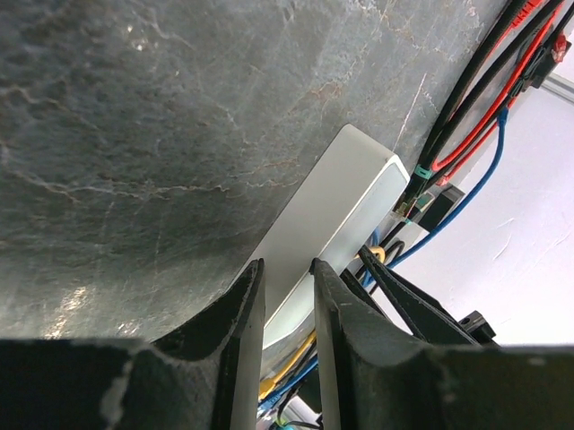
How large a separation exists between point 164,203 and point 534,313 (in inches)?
37.11

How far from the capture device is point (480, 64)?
22.8cm

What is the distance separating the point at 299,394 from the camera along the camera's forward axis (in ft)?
2.208

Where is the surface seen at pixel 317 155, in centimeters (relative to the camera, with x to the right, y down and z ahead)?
(1.1, -2.2, 14.3)

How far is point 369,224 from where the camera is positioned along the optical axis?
169 millimetres

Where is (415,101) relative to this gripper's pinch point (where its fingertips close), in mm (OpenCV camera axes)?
(64, -77, 47)

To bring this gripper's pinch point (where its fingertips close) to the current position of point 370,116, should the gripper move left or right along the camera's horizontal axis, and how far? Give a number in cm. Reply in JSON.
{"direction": "right", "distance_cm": 3.4}

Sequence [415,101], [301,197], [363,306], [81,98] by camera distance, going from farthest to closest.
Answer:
[415,101] → [301,197] → [363,306] → [81,98]

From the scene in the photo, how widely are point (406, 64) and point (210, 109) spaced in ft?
0.341

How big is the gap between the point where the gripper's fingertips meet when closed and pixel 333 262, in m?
0.027

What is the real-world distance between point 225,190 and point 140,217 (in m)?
0.027

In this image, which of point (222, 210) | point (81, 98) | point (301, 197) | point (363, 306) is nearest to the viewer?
point (81, 98)

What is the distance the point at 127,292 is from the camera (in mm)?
104

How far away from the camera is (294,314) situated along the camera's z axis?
174mm

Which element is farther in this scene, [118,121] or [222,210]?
[222,210]

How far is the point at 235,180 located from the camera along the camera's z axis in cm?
11.1

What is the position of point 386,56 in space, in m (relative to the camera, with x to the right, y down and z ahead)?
(0.035, -0.056, 0.135)

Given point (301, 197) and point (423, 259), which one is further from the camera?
point (423, 259)

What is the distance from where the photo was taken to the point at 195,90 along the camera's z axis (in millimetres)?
77

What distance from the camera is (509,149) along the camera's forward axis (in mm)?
860

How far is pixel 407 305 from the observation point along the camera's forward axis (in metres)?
0.202

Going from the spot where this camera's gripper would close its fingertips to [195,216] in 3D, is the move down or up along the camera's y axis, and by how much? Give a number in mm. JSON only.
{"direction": "up", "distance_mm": 19}

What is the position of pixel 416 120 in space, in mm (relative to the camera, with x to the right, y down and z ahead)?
(75, -55, 222)

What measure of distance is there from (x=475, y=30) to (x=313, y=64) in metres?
0.143

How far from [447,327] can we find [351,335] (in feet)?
0.462

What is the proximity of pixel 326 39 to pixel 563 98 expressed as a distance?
37.77 inches

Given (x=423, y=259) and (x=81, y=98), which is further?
(x=423, y=259)
